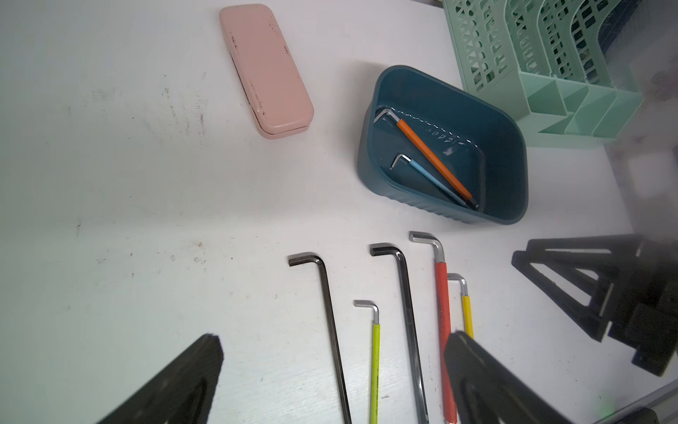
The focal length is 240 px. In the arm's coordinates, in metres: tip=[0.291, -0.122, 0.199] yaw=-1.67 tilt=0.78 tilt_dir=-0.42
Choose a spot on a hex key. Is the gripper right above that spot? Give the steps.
Hex key: pixel (295, 259)
Spot straight below the gripper: (285, 300)
Offset right in the picture ≈ 0.009 m
Offset up in the picture ≈ 0.043 m
Picture right, in the arm's axes = (cos(yaw), sin(yaw)) = (cos(-1.67), sin(-1.67)) = (-0.099, -0.995)
Picture up, in the arm's axes = (-sin(yaw), cos(yaw)) = (0.995, -0.099)
Move = offset right × picture right + offset up × picture up = 0.009 × (-0.099, -0.995) + 0.043 × (0.995, -0.099) = (0.042, -0.013) m
Target = tip + move = (0.291, -0.122) + (0.042, -0.013) = (0.333, -0.135) m
Distance to move = √(0.042² + (-0.013)²) = 0.044 m
Lined up (within 0.02 m)? 0.044 ≥ 0.02, so no
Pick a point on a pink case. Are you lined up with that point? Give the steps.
Pink case: pixel (279, 99)
Spot straight below the gripper: (285, 300)
Offset right in the picture ≈ -0.022 m
Offset up in the picture ≈ 0.221 m
Picture right, in the arm's axes = (cos(yaw), sin(yaw)) = (cos(-1.67), sin(-1.67)) = (-0.099, -0.995)
Picture up, in the arm's axes = (-sin(yaw), cos(yaw)) = (0.995, -0.099)
Move = offset right × picture right + offset up × picture up = -0.022 × (-0.099, -0.995) + 0.221 × (0.995, -0.099) = (0.222, 0.000) m
Target = tip + move = (0.291, -0.122) + (0.222, 0.000) = (0.513, -0.122) m
Distance to move = √(0.222² + 0.000²) = 0.222 m
Lined up (within 0.02 m)? 0.222 ≥ 0.02, so no
